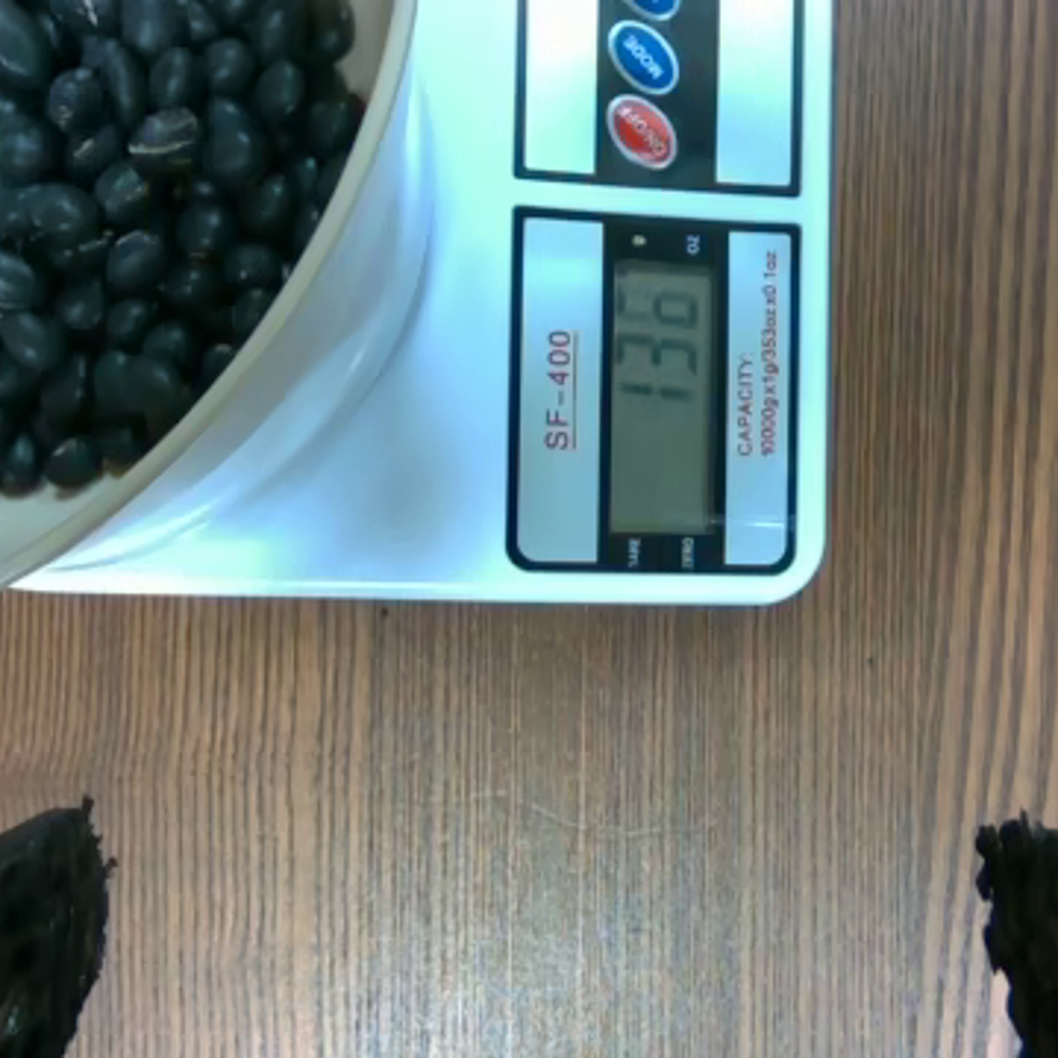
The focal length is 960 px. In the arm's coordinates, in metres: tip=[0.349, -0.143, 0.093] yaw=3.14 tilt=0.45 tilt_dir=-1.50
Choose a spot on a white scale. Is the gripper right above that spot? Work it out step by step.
White scale: pixel (577, 454)
Where the gripper would land: (583, 691)
Gap right in the image ≈ -0.001 m
Gap up in the image ≈ 0.048 m
Image right, in the arm's axes = (cos(yaw), sin(yaw)) = (cos(3.14), sin(3.14)) = (-1.000, 0.002)
Image up, in the arm's axes = (-sin(yaw), cos(yaw)) = (-0.002, -1.000)
Move = gap right × image right + gap up × image up = -0.001 × (-1.000, 0.002) + 0.048 × (-0.002, -1.000) = (0.001, -0.048) m
New position = tip + move = (0.349, -0.143) + (0.001, -0.048) = (0.350, -0.191) m
Distance to move = √(0.001² + (-0.048)²) = 0.048 m
Lined up (within 0.02 m)? 0.048 ≥ 0.02, so no
